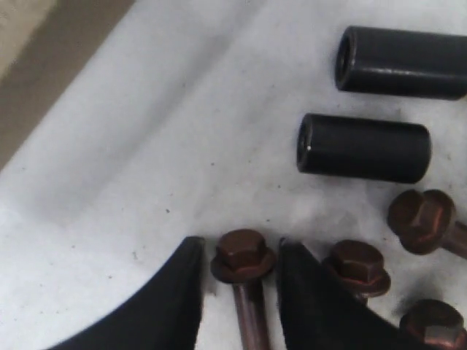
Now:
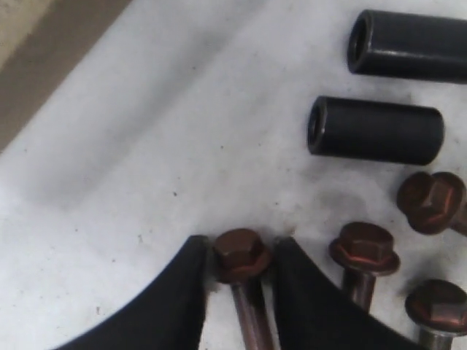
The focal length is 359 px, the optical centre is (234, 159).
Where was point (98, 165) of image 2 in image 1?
[93, 182]
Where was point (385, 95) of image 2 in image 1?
[374, 113]
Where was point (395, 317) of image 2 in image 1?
hidden
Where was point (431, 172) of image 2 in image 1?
[422, 190]
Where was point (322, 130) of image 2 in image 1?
[308, 148]
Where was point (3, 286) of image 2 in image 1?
[3, 299]
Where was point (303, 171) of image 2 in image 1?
[294, 188]
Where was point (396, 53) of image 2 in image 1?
[381, 70]
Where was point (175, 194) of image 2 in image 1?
[168, 211]
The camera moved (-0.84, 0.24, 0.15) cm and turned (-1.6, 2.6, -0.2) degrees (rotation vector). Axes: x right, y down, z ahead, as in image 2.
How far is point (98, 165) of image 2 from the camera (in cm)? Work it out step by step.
In image 1: (93, 182)
Lens distortion: small
Corrected for the turn = (93, 182) rotated by (1.6, -2.6, 0.2) degrees = (74, 172)
Shift in x = 74 - 98 = -24 px
Pixels from centre = 74 - 234 = -160 px
Depth = (focal length · move right - pixels from centre · move ahead) / shift = (359 · (-0.84) - (-160) · 0.15) / (-24) = (-301.56 - (-24)) / (-24) = -277.56 / (-24) = 11.6 cm
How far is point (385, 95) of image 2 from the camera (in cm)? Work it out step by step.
In image 1: (374, 113)
Lens distortion: small
Corrected for the turn = (374, 113) rotated by (1.6, -2.6, 0.2) degrees = (356, 104)
Shift in x = 356 - 385 = -29 px
Pixels from centre = 356 - 234 = 122 px
Depth = (focal length · move right - pixels from centre · move ahead) / shift = (359 · (-0.84) - 122 · 0.15) / (-29) = (-301.56 - 18.3) / (-29) = -319.86 / (-29) = 11.0 cm
